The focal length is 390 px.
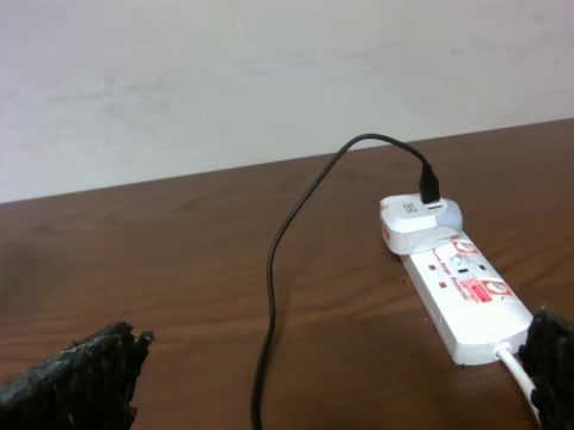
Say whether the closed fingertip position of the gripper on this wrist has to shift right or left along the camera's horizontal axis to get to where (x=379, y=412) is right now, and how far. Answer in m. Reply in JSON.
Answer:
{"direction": "right", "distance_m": 0.053}

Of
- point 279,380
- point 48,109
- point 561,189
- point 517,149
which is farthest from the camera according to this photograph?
point 48,109

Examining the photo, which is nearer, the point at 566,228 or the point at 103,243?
the point at 566,228

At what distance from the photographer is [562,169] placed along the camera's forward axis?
0.47m

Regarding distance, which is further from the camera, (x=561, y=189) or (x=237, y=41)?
(x=237, y=41)

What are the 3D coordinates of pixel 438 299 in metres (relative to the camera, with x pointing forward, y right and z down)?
(0.289, 0.116, 0.065)

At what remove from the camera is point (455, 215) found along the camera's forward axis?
0.33 metres

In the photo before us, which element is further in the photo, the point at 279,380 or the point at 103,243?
the point at 103,243

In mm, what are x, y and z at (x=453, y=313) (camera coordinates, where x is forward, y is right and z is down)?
(274, 122, 72)

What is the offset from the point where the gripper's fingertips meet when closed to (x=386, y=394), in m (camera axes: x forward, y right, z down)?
(0.163, 0.060, 0.088)

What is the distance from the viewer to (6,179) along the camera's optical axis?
2.035 ft

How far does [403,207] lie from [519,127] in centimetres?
40.5

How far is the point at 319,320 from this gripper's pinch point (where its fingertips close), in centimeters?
23.8

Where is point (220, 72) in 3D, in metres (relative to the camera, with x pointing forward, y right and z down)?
(0.555, -0.092, -0.202)

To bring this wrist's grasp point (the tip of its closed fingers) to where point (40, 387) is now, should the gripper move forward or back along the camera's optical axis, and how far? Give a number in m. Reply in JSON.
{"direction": "back", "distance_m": 0.025}

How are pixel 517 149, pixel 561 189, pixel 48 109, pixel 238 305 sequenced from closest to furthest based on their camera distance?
pixel 238 305 → pixel 561 189 → pixel 517 149 → pixel 48 109

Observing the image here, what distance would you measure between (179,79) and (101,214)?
0.22 meters

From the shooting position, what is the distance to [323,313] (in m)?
0.33

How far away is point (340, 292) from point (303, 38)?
367mm

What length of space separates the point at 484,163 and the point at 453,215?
0.24 meters

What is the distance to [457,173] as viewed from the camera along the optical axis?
50.4cm

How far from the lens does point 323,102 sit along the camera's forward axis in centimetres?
58.2

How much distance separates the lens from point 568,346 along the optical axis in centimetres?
7.4

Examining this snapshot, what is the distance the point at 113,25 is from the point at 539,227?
57.0 cm

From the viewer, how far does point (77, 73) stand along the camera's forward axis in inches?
21.58

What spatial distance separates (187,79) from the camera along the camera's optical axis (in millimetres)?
558

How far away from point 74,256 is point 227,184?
8.44 inches
